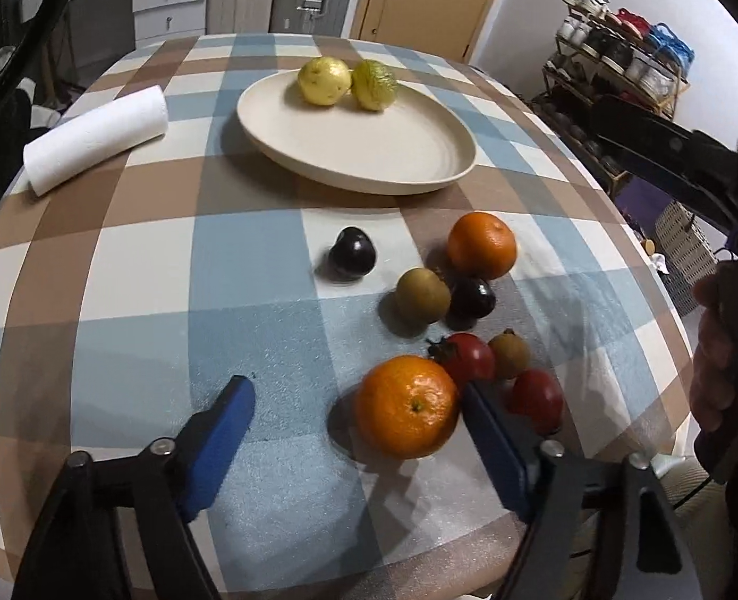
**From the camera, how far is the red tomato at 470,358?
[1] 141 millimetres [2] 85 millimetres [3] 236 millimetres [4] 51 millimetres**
1

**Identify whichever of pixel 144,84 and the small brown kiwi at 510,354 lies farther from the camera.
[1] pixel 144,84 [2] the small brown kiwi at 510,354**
1

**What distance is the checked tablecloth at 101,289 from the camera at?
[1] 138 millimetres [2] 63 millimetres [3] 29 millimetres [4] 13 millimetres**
1

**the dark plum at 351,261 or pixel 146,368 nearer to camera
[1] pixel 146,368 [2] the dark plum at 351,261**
1

